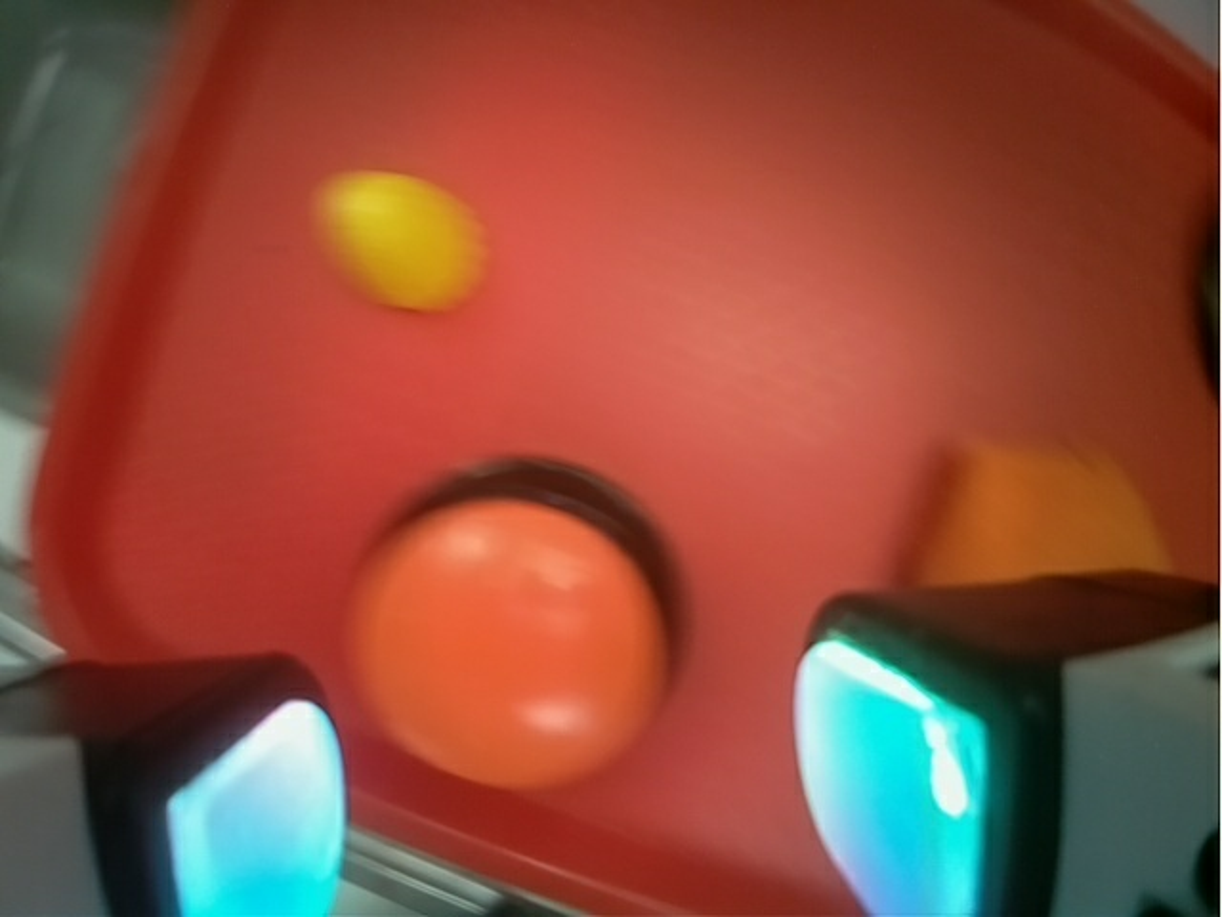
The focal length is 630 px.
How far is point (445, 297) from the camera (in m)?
0.179
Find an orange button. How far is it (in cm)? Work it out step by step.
Location: (506, 642)
Endpoints: (445, 771), (572, 516)
Span in the image = sqrt((572 - 445)^2 + (771 - 516)^2) = 285 px
Real span ≈ 7.6 cm
Distance from the camera = focal length * real span / span in the image = 630 * 7.6 / 285 = 16.8 cm
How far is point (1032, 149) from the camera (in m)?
0.176
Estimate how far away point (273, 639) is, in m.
0.192
